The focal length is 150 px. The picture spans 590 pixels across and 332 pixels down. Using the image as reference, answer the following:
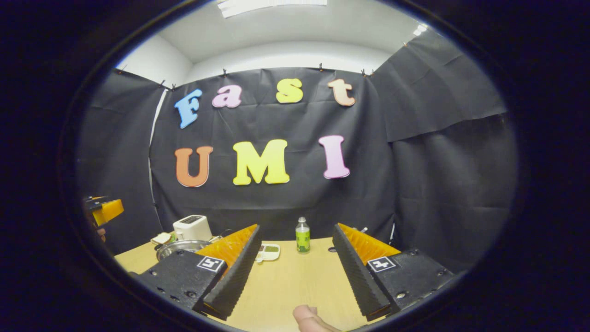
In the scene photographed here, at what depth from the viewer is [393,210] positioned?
34.12 inches

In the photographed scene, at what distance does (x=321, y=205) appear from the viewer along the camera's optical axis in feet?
2.944

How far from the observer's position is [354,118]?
924mm

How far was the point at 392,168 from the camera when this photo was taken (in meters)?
0.885

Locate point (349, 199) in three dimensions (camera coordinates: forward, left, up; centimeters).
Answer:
(90.1, -34.3, -22.0)

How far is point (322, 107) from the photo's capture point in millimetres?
944

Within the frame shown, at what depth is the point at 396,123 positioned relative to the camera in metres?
0.803

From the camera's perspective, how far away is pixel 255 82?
959 millimetres

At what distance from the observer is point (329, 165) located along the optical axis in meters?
0.914

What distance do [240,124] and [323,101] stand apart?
614 millimetres

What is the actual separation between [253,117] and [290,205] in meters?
0.706

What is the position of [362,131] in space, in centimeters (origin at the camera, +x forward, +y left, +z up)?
(94.1, -46.8, 30.9)

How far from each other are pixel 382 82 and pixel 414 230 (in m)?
1.246

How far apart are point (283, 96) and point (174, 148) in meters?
0.906

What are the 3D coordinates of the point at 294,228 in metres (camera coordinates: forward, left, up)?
(0.881, 0.012, -0.420)

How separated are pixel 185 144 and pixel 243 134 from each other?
435mm

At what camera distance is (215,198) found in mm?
862

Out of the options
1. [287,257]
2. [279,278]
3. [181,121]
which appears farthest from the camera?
[181,121]

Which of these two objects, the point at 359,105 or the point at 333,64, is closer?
the point at 359,105

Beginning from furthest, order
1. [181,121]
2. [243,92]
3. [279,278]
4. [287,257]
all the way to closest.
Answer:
[243,92], [181,121], [287,257], [279,278]

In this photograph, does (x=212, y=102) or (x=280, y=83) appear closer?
(x=212, y=102)

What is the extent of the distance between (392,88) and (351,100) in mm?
364
